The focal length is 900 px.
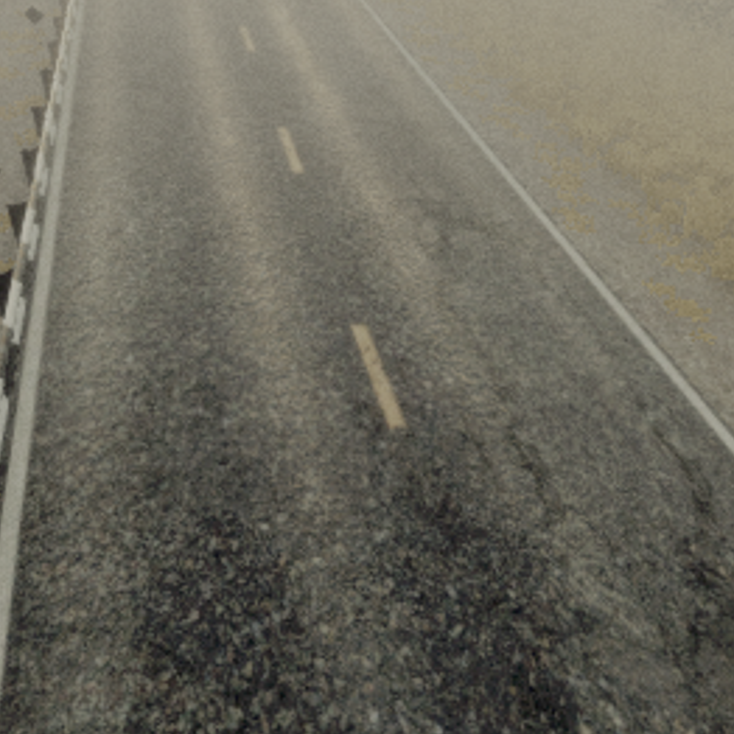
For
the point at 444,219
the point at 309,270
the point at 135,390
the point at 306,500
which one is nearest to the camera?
the point at 306,500

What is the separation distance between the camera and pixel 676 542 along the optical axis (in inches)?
316

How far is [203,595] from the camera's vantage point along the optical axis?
7.66 m

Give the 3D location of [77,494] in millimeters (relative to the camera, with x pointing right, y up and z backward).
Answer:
(-2604, -1246, -8921)

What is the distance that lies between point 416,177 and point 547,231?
2.70 m

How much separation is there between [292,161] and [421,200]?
98.9 inches

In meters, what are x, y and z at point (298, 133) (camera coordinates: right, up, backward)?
(-1.05, 4.09, -17.56)

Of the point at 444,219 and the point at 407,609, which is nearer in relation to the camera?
the point at 407,609

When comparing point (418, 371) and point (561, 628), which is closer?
point (561, 628)

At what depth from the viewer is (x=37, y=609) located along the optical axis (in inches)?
303

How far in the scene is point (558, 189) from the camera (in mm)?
16473

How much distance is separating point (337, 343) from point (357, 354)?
347mm

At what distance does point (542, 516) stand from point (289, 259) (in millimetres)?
6121

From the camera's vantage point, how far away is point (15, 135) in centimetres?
1741

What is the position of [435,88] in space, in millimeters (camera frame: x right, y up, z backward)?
(1702, 6001, -20925)

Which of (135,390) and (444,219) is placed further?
(444,219)

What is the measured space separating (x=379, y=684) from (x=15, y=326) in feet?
19.3

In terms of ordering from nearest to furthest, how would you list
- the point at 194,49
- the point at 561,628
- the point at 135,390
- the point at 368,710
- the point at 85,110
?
1. the point at 368,710
2. the point at 561,628
3. the point at 135,390
4. the point at 85,110
5. the point at 194,49

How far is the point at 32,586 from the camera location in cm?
792

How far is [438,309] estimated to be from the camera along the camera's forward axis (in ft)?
39.1

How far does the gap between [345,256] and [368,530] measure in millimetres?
5799

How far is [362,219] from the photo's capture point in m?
14.3

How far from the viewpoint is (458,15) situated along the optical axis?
2703cm
